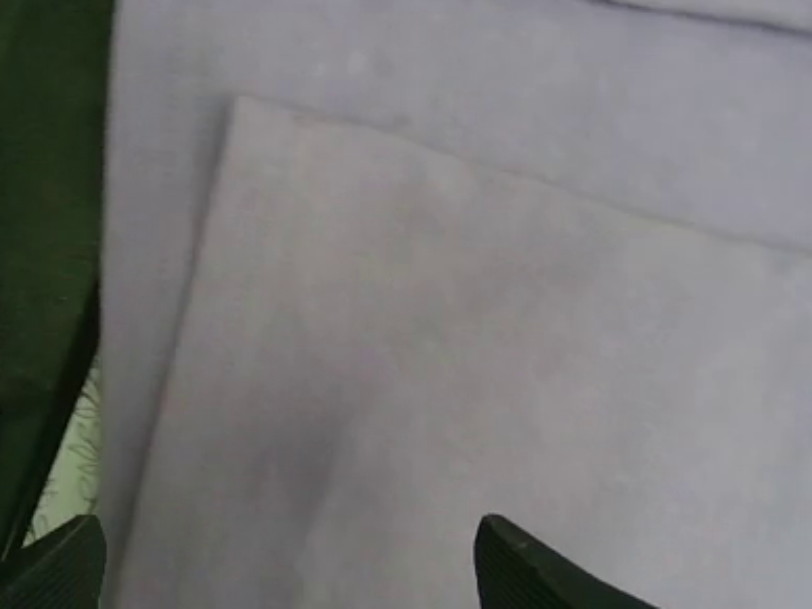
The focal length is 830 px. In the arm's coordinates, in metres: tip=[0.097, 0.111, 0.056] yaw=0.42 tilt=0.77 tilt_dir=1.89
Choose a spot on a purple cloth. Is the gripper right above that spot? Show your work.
Purple cloth: at (503, 417)
Where the gripper would land: (269, 484)
Gap right in the picture ≈ 0.057 m
Gap up in the picture ≈ 0.016 m
Picture right, in the arm's axes = (cos(yaw), sin(yaw)) = (cos(0.42), sin(0.42)) = (0.913, 0.408)
Picture up, in the arm's axes = (-sin(yaw), cos(yaw)) = (-0.408, 0.913)
Move = gap right · picture right + gap up · picture up = 0.057 · (0.913, 0.408) + 0.016 · (-0.408, 0.913) = (0.046, 0.038) m
New position = tip + move = (0.097, 0.111) + (0.046, 0.038) = (0.143, 0.149) m
Length of the move = √(0.046² + 0.038²) = 0.060 m
Lined up (within 0.02 m)? 0.060 ≥ 0.02, so no
